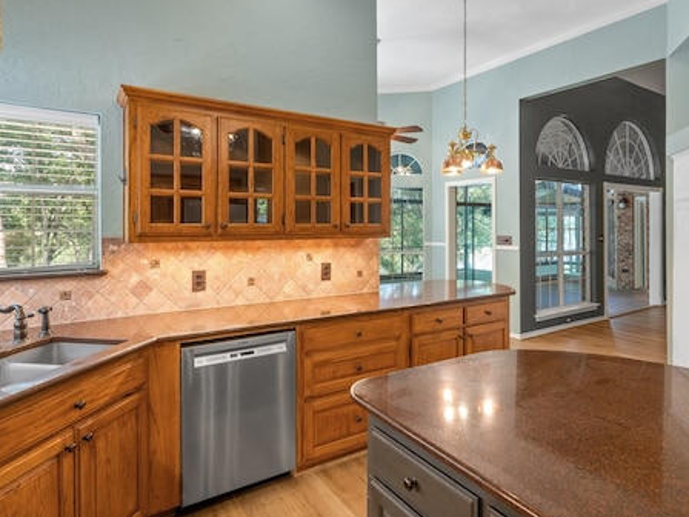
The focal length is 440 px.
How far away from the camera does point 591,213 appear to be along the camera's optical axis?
20.5 ft

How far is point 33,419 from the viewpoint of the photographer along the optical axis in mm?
1567

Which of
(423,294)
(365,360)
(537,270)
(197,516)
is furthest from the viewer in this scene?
(537,270)

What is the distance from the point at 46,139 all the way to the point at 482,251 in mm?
5429

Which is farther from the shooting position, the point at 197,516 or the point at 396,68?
the point at 396,68

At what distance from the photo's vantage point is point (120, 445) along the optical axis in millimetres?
2005

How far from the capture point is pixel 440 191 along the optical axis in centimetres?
646

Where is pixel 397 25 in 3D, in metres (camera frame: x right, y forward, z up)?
(0.58, 4.63, 2.51)

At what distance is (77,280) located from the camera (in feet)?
8.26

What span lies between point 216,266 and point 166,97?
3.46 feet

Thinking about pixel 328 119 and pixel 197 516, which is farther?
pixel 328 119

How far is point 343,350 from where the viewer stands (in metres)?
2.67

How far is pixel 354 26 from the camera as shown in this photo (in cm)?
341

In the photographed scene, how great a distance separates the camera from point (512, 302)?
5599mm

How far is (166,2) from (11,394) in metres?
2.37

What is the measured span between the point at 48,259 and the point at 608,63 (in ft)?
17.1

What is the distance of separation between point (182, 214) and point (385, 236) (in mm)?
1477

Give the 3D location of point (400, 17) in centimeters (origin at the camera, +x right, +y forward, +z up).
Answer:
(59, 446, 251)

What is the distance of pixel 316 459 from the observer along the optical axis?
2.65 m

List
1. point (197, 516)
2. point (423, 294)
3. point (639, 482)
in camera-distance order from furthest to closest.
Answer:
point (423, 294) → point (197, 516) → point (639, 482)

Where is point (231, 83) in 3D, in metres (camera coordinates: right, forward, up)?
(-0.75, 2.96, 1.17)

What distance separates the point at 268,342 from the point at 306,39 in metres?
2.23

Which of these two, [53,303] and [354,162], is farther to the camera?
[354,162]
